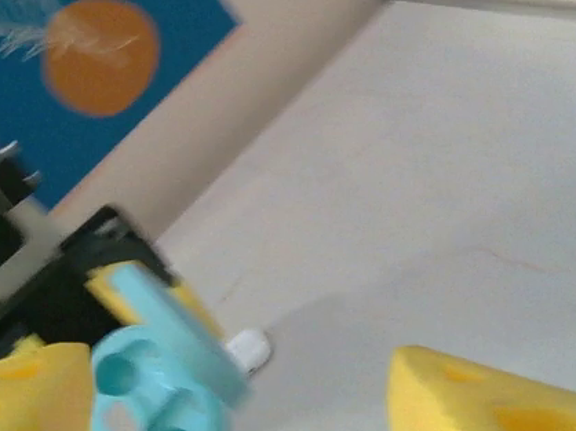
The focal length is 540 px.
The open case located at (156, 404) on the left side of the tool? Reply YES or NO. YES
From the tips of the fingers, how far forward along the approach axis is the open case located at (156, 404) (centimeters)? 5.6
